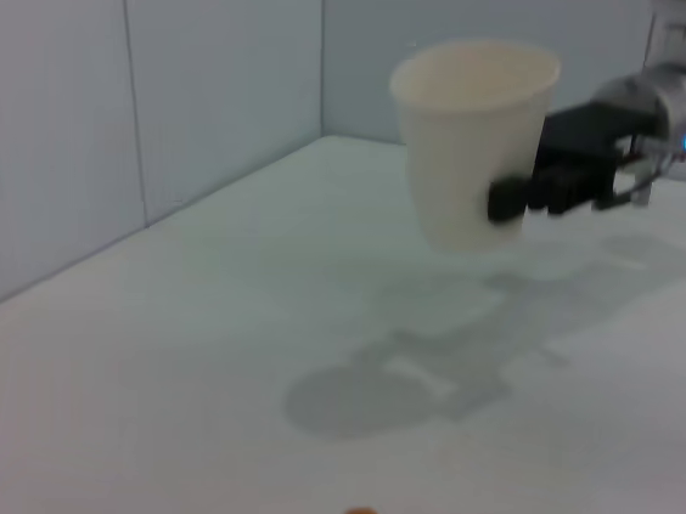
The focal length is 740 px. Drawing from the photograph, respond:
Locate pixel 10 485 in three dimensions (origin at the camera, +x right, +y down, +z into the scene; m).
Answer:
(-0.168, 0.116, 0.375)

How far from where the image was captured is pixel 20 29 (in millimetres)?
521

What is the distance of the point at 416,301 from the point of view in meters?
0.578

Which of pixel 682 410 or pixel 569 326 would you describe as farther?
pixel 569 326

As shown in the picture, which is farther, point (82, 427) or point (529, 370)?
point (529, 370)

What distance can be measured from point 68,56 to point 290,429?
0.342m

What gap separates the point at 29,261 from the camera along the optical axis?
0.571 metres

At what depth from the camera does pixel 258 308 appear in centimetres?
55.8

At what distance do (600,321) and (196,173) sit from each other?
420mm

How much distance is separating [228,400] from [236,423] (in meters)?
0.025

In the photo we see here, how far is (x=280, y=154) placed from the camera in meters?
0.938

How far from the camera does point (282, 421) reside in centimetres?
43.2

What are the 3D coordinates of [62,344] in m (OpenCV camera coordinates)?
(-0.190, 0.059, 0.501)

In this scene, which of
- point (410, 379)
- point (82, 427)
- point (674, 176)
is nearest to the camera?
point (82, 427)

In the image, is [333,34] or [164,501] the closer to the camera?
[164,501]

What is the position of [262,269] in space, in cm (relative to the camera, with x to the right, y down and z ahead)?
(-6.8, 1.0, 62.2)

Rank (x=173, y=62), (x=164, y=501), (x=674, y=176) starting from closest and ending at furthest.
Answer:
(x=164, y=501)
(x=173, y=62)
(x=674, y=176)

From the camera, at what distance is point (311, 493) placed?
37.7cm

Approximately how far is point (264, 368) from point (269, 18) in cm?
50.3

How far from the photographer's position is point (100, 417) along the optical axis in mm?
429

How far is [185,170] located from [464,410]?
41.6 cm

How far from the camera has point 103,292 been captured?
0.574m

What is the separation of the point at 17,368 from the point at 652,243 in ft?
1.821
